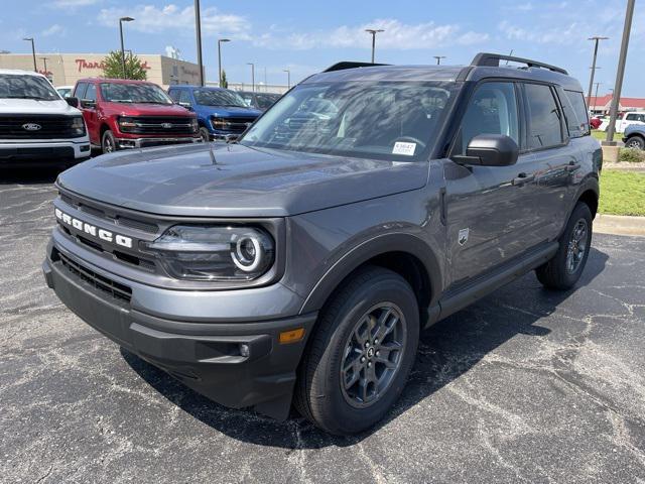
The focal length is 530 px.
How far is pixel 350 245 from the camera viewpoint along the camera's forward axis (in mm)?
2289

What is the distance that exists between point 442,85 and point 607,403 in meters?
2.06

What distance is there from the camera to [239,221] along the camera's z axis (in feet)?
6.73

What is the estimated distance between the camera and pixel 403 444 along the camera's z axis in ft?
8.54

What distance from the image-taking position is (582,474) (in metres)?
2.42

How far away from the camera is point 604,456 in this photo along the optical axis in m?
2.55

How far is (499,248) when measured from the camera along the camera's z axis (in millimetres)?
3449

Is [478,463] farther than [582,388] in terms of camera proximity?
No

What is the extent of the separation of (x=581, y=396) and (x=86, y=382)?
2.85 metres

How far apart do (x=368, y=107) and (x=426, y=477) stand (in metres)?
2.12

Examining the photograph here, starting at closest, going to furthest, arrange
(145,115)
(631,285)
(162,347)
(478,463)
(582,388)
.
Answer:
(162,347) → (478,463) → (582,388) → (631,285) → (145,115)

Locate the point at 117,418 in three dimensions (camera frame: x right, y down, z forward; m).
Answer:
(-1.05, 0.90, 2.72)

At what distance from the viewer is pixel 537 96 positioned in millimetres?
4000

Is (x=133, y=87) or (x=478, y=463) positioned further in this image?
(x=133, y=87)

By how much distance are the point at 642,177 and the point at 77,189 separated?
38.1 feet

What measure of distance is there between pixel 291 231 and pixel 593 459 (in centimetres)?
181

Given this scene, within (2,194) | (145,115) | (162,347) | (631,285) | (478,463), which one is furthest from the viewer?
(145,115)

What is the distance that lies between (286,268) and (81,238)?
117 centimetres

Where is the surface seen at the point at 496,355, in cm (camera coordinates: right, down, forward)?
(116, 76, 358)

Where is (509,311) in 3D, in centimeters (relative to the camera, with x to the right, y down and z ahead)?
(154, 57, 440)

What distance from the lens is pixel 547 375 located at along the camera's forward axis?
331cm

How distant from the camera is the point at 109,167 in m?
2.70

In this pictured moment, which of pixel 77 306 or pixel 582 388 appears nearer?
pixel 77 306
